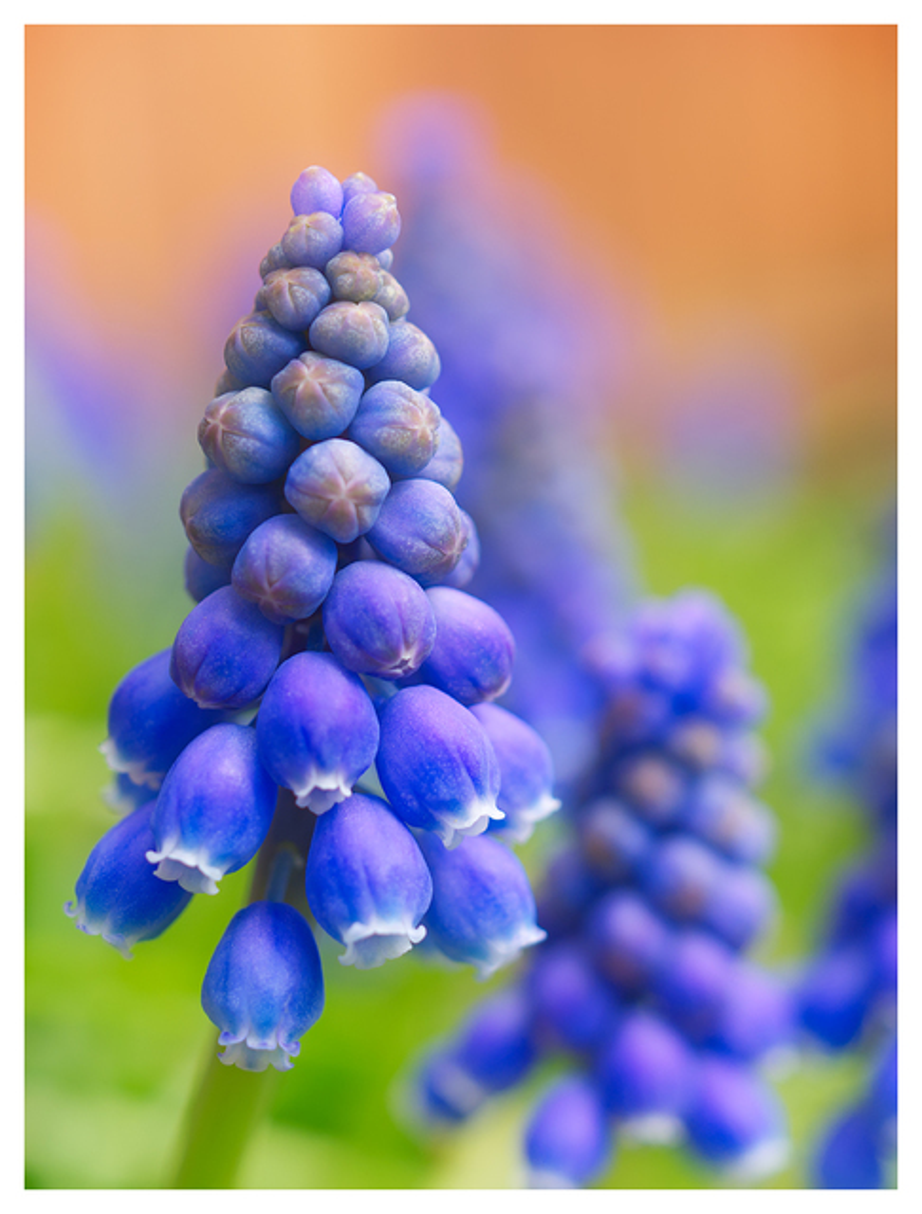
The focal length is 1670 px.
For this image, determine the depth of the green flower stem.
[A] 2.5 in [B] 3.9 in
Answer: [A]
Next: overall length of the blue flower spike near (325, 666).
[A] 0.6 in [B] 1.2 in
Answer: [B]
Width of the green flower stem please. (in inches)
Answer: 0.1 in.
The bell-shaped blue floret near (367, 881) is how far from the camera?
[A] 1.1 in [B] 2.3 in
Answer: [B]
